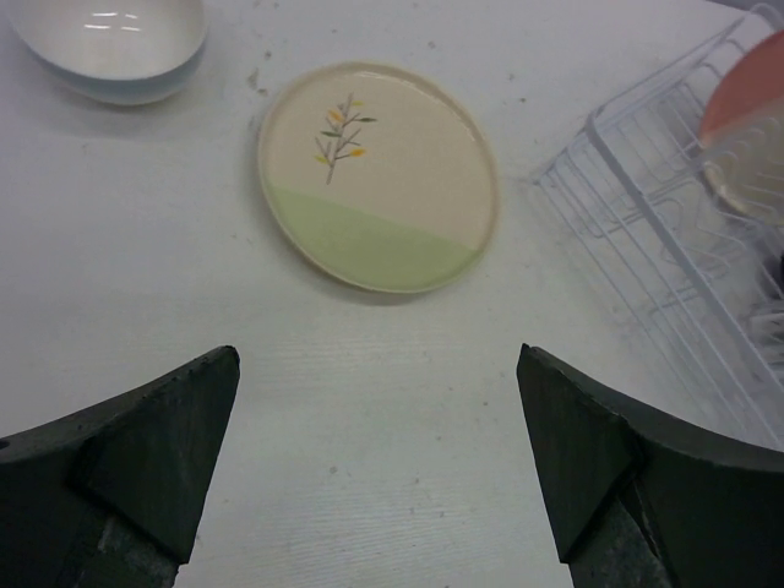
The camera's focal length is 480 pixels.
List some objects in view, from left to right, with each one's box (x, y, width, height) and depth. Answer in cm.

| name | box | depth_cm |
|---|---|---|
| white bowl | [9, 0, 198, 105] | 36.6 |
| beige and green plate | [258, 62, 241, 231] | 40.2 |
| white dish rack | [534, 5, 250, 445] | 35.0 |

